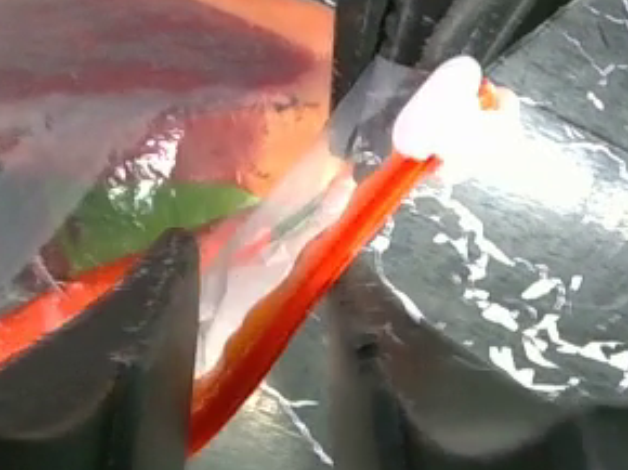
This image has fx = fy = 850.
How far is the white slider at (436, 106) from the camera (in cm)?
11.6
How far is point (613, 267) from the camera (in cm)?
36.1
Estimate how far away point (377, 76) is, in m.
0.127
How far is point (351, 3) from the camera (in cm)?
12.3
